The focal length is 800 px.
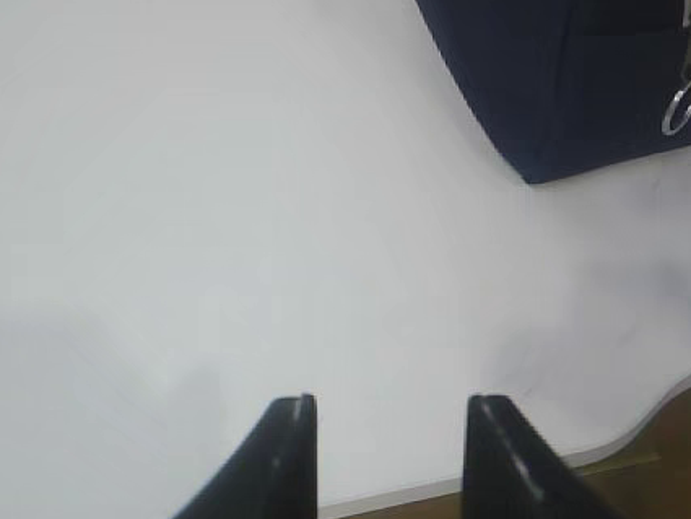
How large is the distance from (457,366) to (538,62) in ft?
0.464

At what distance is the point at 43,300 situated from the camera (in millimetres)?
412

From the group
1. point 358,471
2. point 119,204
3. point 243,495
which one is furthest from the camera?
point 119,204

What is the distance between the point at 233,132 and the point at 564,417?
0.799ft

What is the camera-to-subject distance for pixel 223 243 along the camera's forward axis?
16.43 inches

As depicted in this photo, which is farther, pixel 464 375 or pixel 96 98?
pixel 96 98

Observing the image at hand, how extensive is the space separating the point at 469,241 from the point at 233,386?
0.441ft

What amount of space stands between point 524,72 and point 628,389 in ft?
0.495

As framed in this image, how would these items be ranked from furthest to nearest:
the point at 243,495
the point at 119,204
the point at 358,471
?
the point at 119,204 > the point at 358,471 > the point at 243,495

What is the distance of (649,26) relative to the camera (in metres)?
0.325

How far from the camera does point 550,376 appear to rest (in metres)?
0.353

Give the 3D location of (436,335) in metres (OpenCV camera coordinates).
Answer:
(0.042, 0.036, 0.371)

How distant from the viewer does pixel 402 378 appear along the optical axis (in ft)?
1.189

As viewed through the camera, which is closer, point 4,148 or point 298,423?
point 298,423

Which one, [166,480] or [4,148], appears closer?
[166,480]

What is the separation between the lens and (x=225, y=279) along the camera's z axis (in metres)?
0.405

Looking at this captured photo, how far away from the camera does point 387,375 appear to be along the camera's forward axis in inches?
14.32

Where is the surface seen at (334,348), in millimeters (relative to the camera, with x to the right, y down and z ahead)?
(-5, 42, 375)

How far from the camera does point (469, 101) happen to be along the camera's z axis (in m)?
0.446

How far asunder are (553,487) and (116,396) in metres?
0.317

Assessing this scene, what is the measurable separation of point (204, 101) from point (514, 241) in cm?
20.7

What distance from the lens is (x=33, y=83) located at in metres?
0.506

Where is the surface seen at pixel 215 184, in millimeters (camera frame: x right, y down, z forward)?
(-71, -41, 441)
